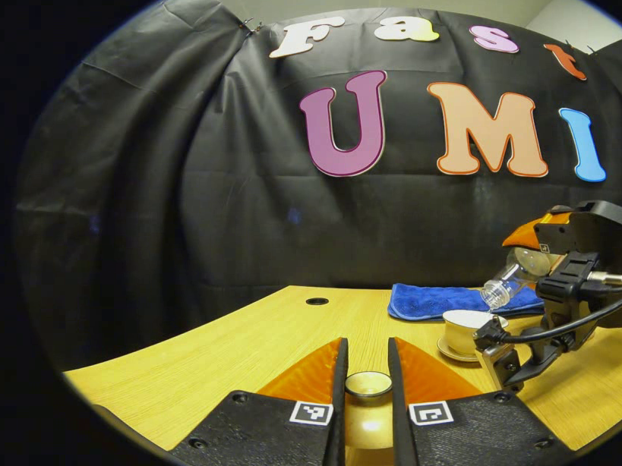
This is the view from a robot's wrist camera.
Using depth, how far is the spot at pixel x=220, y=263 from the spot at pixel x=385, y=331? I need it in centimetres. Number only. 49.0
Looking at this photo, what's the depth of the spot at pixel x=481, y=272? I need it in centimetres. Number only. 51.1
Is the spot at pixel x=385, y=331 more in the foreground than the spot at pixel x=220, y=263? yes
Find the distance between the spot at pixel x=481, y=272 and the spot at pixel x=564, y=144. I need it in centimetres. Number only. 52.9
